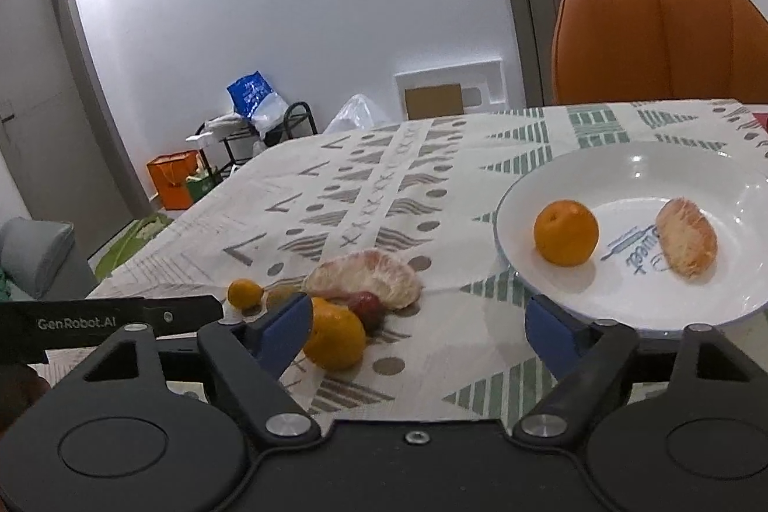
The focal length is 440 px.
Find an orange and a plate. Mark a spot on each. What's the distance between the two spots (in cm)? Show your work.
Orange: pixel (565, 229), depth: about 25.6 cm
Plate: pixel (627, 282), depth: about 24.3 cm
Gap in the image plane: about 5.1 cm
Depth gap = 25.6 - 24.3 = 1.3 cm
Total distance = sqrt(gap in the image plane^2 + depth gap^2) = sqrt(5.1^2 + 1.3^2) = 5.3 cm
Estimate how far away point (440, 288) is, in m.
0.286
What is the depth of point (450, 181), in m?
0.406
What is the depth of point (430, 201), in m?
0.386
